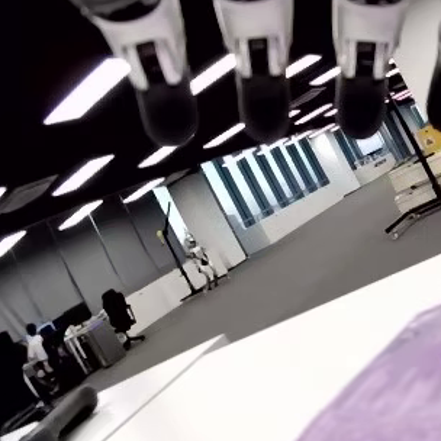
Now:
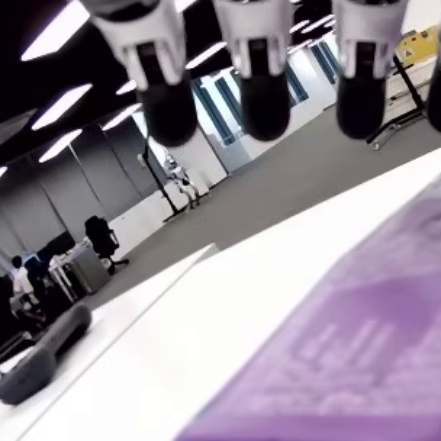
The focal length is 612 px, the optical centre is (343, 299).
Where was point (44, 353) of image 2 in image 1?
[46, 433]
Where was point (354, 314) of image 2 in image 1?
out of view
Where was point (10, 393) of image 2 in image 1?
out of view
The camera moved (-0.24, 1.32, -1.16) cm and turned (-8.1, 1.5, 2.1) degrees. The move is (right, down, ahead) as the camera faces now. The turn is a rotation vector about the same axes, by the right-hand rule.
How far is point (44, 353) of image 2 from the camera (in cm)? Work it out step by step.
In image 1: (46, 433)
Lens distortion: too large to triangulate
Depth by eye ≈ 60.6 cm
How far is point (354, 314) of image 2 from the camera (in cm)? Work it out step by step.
In image 1: out of view, so can't triangulate
Depth by eye ≈ 10.0 cm
